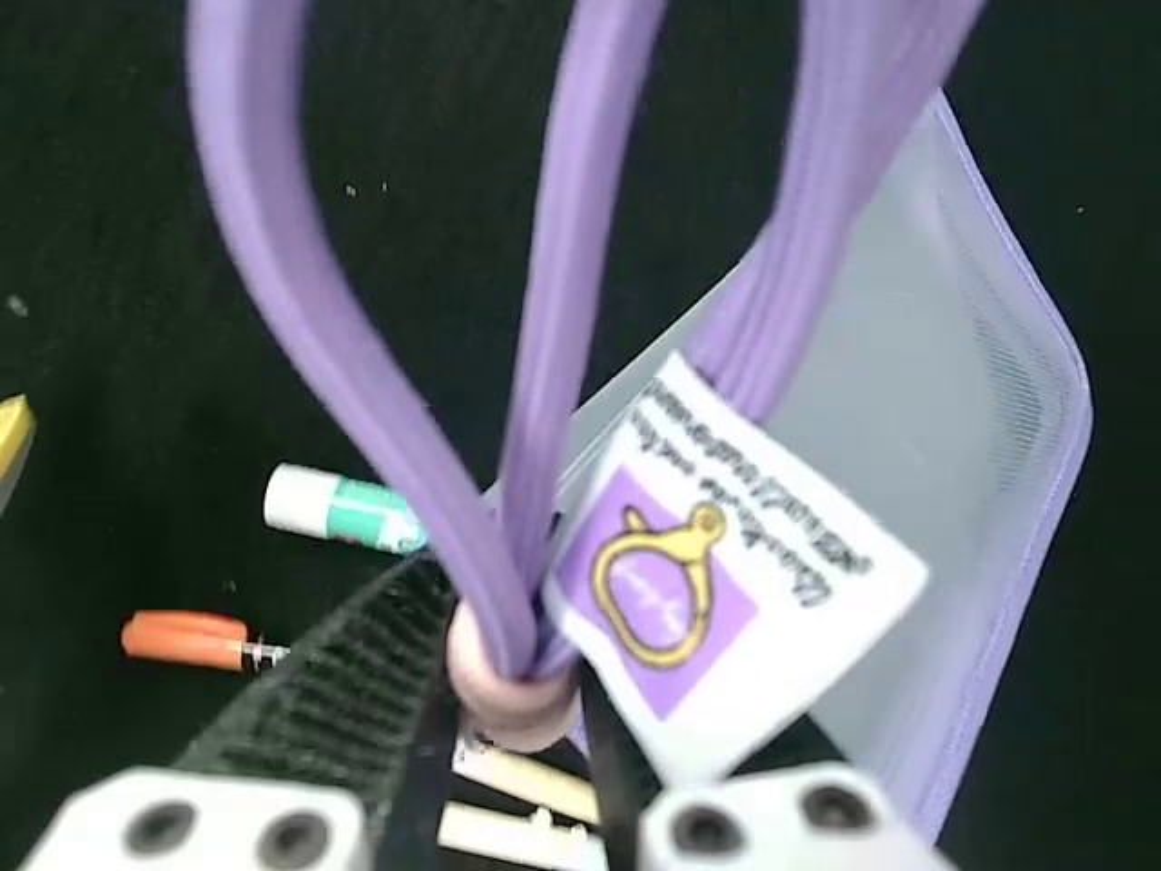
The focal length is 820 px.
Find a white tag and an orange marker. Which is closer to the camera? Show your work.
White tag: pixel (679, 548), depth ≈ 9.0 cm
Orange marker: pixel (171, 636), depth ≈ 27.8 cm
Depths: 9.0 < 27.8
Closer to the camera: white tag
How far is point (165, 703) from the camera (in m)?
0.286
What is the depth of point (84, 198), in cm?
28.9
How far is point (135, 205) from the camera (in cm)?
28.9
